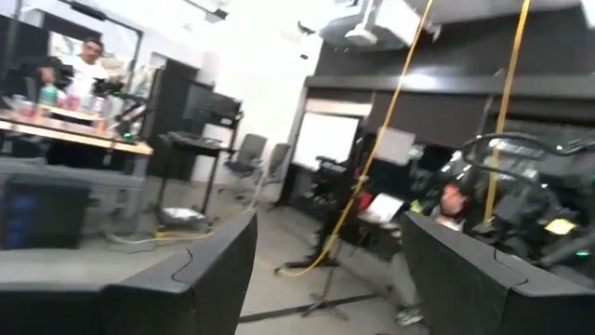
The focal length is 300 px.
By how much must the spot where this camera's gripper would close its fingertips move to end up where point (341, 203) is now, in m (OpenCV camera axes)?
(0.381, 0.291, 2.736)

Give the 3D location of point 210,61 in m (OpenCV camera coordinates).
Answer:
(-1.344, -1.628, 4.497)

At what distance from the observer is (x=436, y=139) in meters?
3.35

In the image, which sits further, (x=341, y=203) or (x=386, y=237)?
(x=341, y=203)

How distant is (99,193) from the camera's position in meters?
2.77

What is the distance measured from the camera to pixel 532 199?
1.217 ft

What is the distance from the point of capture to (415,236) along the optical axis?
0.10 m

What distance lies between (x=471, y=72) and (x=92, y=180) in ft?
12.06

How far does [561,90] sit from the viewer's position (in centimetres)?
243.5

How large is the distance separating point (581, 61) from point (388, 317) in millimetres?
2598

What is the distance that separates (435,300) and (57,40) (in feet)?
14.70

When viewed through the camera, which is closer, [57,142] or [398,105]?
[57,142]

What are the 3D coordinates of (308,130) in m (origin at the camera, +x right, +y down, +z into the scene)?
(0.133, -0.662, 5.028)

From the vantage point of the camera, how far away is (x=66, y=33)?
3.58 meters

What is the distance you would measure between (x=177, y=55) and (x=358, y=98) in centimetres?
267.5

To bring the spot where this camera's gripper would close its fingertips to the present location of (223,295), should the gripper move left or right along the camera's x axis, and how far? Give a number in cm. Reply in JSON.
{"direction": "left", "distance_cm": 2.9}

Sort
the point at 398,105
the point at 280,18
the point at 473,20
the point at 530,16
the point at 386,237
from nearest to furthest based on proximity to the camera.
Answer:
the point at 386,237, the point at 530,16, the point at 473,20, the point at 398,105, the point at 280,18

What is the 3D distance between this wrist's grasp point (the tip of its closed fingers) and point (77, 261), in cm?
260.1

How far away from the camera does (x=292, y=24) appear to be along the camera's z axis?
5.02 m

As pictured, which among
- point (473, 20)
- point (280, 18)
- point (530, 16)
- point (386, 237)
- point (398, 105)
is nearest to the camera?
point (386, 237)

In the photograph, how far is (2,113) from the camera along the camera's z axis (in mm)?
2282

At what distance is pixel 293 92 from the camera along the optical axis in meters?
5.14

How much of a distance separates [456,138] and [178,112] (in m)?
3.08

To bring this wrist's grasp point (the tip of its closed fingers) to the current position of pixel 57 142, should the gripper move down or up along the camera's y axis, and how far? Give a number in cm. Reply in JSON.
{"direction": "up", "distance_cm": 25.8}

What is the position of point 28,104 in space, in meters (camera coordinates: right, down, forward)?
(-2.251, -0.544, 2.465)

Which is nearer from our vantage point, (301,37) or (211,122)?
(211,122)

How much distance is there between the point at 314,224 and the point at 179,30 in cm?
349.5
